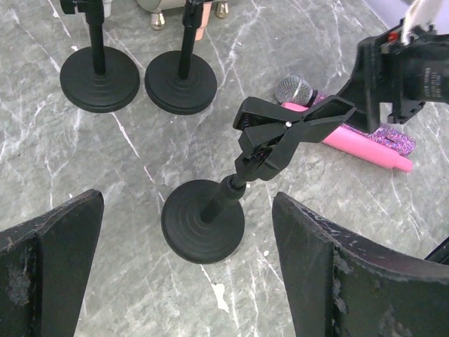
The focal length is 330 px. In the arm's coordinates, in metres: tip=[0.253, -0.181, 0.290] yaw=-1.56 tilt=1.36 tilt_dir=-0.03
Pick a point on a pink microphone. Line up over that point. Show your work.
Pink microphone: at (343, 139)
Where the gripper would land: (145, 274)
Error right in the image: about 0.280 m
Error up in the image: about 0.202 m
Image right, in the arm's axes = (cos(yaw), sin(yaw)) = (cos(-1.56), sin(-1.56)) = (0.011, -1.000)
Image up, in the arm's axes = (-sin(yaw), cos(yaw)) = (1.000, 0.011)
Move = error right * image right + error up * image up = 0.280 * (0.011, -1.000) + 0.202 * (1.000, 0.011) = (0.205, -0.278) m
New position = tip + move = (0.253, -0.181) + (0.205, -0.278) = (0.458, -0.459) m
Distance to move = sqrt(0.205^2 + (-0.278)^2) = 0.345 m
Lined up to begin with (within 0.02 m)? 0.345 >= 0.02, so no
